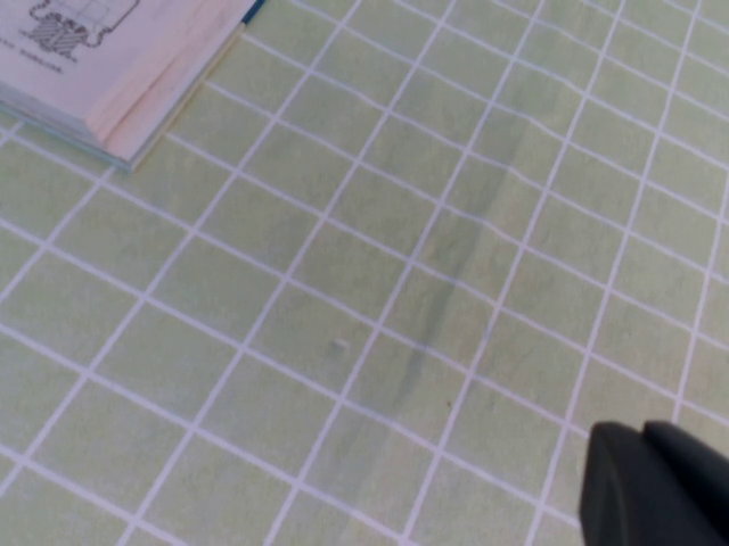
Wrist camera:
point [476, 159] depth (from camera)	0.373 m
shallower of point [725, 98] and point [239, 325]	point [239, 325]
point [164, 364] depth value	0.289 m
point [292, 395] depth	0.294 m
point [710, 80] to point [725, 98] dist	0.015 m
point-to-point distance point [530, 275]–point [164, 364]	0.181 m
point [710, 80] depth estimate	0.442 m
